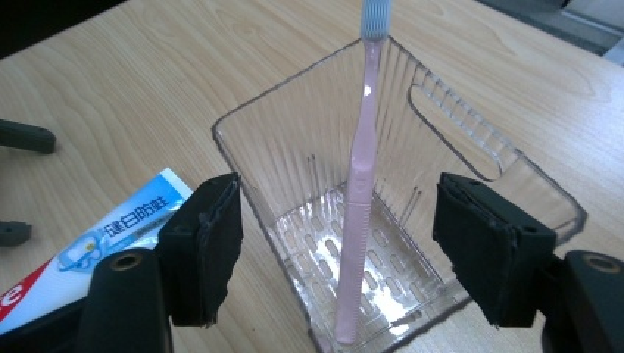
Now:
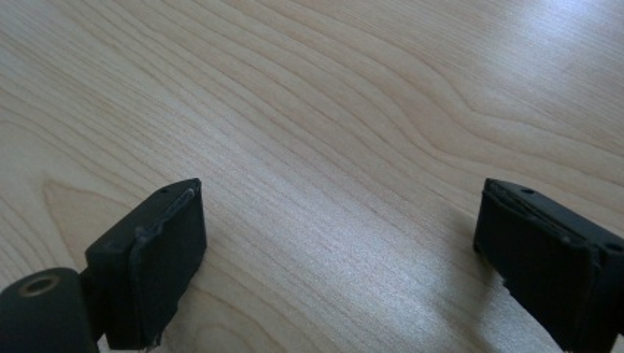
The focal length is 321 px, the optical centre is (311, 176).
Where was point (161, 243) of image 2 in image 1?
on the gripper
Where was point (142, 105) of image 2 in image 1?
out of view
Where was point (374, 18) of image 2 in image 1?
out of view
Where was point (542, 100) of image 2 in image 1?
out of view
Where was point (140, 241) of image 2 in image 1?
on the gripper
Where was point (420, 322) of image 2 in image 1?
out of view
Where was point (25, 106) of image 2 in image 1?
out of view
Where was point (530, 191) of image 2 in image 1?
on the gripper
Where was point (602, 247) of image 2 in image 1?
on the gripper
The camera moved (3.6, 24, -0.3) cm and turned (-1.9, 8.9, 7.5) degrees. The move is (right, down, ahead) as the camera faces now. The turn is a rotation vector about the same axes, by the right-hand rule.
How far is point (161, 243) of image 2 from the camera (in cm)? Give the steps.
Match in image 1: it moves with the camera, so can't triangulate
Depth ≈ 6.4 cm
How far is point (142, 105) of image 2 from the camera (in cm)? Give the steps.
Match in image 1: out of view, so can't triangulate
Depth ≈ 12.8 cm
